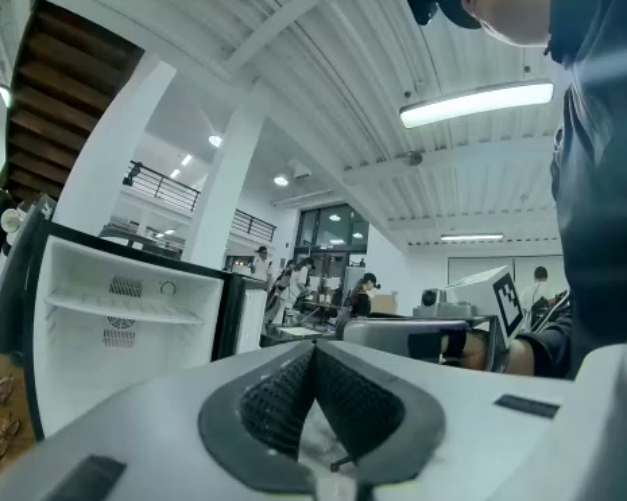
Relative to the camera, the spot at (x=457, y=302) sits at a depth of 18.3 centimeters.
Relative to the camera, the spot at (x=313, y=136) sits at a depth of 212.9 centimeters.
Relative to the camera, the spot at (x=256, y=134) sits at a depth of 152.2 centimeters.
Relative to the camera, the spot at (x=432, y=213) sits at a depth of 323.7 centimeters.
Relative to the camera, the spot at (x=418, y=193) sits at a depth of 291.6 centimeters.
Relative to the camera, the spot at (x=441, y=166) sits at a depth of 196.3 centimeters.
